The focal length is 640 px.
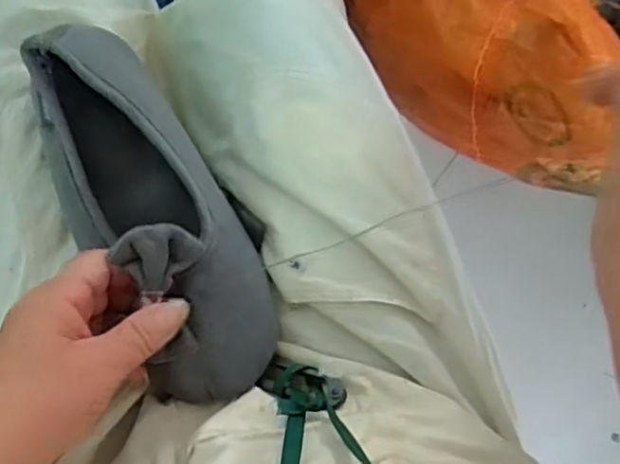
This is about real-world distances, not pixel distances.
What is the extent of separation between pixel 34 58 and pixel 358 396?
269 millimetres

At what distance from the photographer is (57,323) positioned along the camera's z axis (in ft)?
1.01

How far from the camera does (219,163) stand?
41.8cm

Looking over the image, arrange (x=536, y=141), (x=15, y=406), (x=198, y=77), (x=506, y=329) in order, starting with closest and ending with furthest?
1. (x=15, y=406)
2. (x=198, y=77)
3. (x=536, y=141)
4. (x=506, y=329)

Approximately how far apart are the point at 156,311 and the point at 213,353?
4.3cm

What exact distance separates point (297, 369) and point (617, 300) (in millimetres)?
182

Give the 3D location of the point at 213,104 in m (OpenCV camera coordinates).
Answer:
(-0.063, -0.084, 0.421)

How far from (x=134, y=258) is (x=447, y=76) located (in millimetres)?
383

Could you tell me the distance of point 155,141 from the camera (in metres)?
0.37

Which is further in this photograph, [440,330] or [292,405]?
[440,330]

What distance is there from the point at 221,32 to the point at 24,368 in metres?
0.23

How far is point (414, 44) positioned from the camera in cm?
59.8

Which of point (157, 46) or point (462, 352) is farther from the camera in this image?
point (157, 46)

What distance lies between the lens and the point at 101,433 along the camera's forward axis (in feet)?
1.21

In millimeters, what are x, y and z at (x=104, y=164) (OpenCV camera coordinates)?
(-129, -42, 402)

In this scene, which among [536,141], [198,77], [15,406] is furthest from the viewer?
[536,141]

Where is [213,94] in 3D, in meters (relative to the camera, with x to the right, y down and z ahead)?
(-0.063, -0.090, 0.419)

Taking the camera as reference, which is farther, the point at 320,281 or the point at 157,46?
the point at 157,46

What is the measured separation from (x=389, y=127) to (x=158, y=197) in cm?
15.4

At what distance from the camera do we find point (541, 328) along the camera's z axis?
0.94m

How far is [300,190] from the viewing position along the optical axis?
0.39 meters

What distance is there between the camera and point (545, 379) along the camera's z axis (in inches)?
37.26

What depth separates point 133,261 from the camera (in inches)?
13.45
